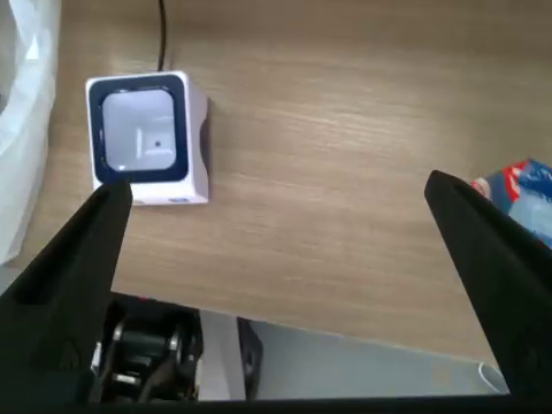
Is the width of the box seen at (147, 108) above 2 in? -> yes
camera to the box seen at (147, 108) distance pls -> 30.7 cm
